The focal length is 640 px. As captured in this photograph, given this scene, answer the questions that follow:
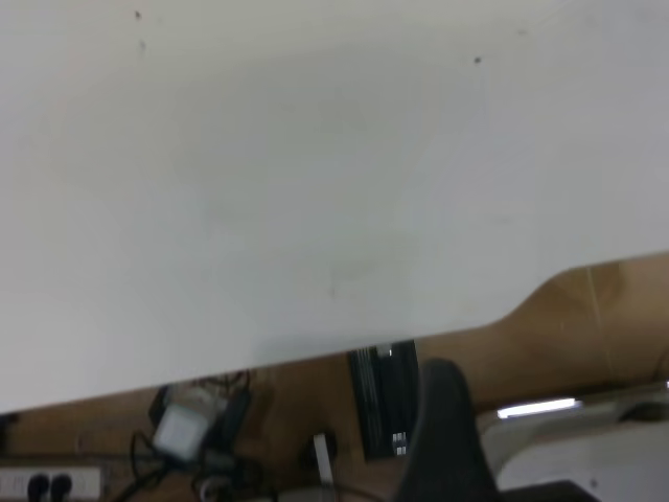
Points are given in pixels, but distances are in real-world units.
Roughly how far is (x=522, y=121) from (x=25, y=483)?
122.5 centimetres

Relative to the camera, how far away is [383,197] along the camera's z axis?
395 mm

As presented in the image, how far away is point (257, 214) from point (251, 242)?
1.7 cm

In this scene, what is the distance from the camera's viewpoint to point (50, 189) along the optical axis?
0.404 metres

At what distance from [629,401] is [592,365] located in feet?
0.949

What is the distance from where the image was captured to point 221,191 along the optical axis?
15.74 inches

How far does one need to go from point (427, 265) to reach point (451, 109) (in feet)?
0.322

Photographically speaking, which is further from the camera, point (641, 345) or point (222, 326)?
point (641, 345)

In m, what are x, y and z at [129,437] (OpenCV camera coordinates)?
(-0.410, 0.346, 1.245)

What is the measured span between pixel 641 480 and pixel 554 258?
41.2 centimetres

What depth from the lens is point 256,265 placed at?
0.395 metres

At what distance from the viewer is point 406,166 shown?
396 millimetres

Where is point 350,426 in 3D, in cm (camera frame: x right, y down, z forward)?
(1.7, 31.8, 121.6)

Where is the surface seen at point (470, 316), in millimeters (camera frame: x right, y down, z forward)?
(78, 35, 387)

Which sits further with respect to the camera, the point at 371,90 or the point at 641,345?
the point at 641,345

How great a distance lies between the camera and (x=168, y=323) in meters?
0.395

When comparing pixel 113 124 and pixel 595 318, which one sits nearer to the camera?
pixel 113 124

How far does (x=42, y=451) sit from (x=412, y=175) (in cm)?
114.2

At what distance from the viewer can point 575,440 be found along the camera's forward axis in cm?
68.4

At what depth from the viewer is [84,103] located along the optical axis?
16.03 inches

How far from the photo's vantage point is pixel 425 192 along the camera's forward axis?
1.295 feet
